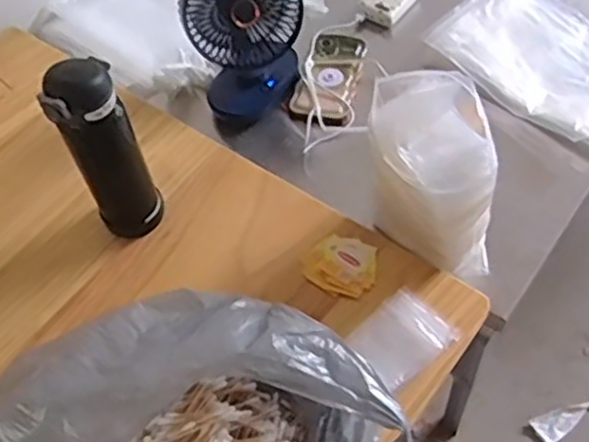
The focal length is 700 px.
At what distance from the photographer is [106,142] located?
716mm

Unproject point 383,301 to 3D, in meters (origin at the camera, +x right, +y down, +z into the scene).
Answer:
(0.093, 0.083, 0.720)

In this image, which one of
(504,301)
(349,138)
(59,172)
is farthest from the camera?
(349,138)

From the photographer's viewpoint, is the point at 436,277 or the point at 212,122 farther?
the point at 212,122

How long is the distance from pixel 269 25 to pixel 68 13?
0.354m

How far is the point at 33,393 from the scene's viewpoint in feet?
1.899

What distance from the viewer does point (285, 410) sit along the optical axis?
2.110ft

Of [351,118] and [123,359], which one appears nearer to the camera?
[123,359]

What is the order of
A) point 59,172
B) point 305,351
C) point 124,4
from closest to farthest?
point 305,351 < point 59,172 < point 124,4

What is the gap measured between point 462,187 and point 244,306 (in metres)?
0.218

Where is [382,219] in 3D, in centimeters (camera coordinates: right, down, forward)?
(10.2, -0.2, 80.2)

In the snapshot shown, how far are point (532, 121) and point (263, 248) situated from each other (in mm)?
416

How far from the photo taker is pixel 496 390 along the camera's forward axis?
1.192 metres

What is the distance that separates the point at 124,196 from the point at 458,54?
502mm

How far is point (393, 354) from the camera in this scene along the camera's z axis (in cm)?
69.4

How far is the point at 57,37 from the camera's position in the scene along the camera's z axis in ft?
3.422

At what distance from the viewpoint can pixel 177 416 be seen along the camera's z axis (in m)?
0.592

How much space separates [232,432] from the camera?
1.943 feet

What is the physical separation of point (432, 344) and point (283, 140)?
15.86 inches

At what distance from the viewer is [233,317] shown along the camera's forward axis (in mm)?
605

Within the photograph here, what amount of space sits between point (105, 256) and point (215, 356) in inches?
10.94

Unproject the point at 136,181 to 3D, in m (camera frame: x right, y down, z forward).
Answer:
(-0.168, -0.042, 0.772)

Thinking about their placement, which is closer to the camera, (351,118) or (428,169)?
(428,169)
